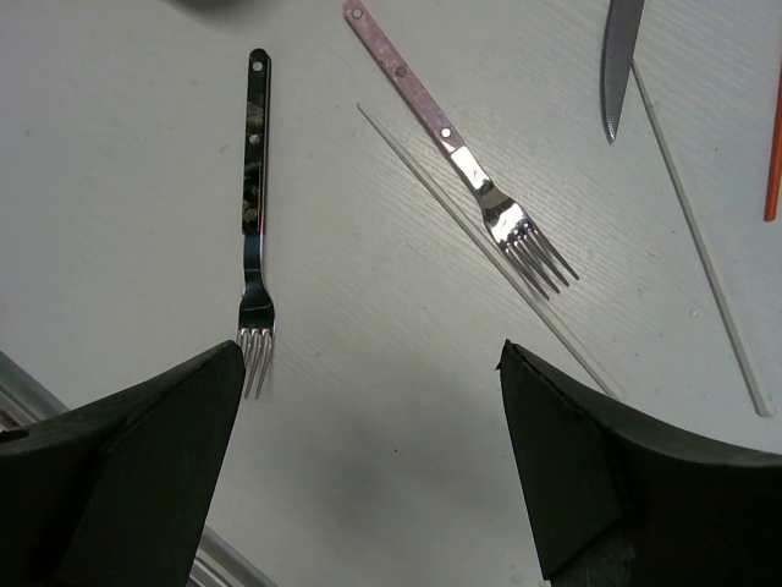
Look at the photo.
the knife at (623, 23) horizontal side vs hand: right
the handle at (259, 67) L-R distance from jaws (m): left: 0.077
the knife at (623, 23) offset from the jaw tips along pointing direction (m): 0.213
